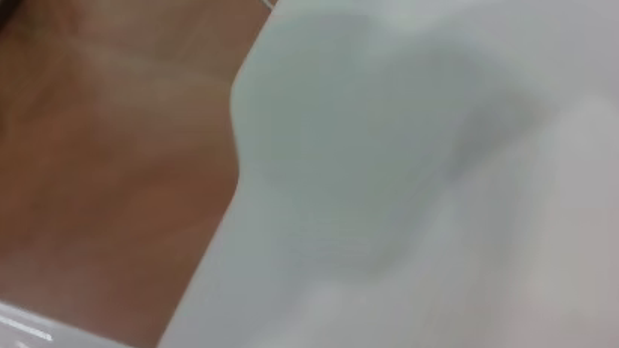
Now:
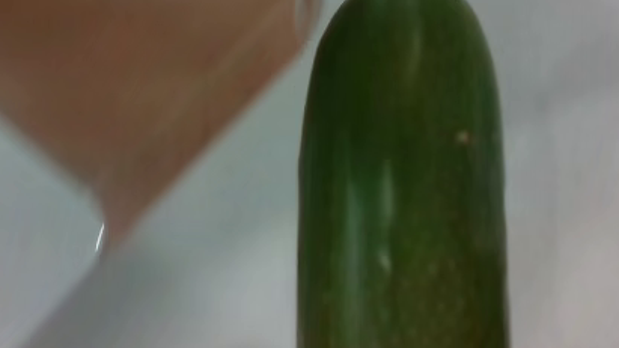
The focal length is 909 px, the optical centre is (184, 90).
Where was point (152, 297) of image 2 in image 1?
out of view
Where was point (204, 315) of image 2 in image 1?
out of view
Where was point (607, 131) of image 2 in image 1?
[518, 190]
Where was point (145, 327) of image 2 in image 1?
out of view
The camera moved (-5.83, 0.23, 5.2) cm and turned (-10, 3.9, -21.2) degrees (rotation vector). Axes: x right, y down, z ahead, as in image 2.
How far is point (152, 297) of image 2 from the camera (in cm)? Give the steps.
In image 1: out of view, so can't triangulate
Estimated depth ≈ 30.1 cm
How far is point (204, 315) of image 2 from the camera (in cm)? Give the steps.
In image 1: out of view, so can't triangulate
Estimated depth ≈ 30.1 cm
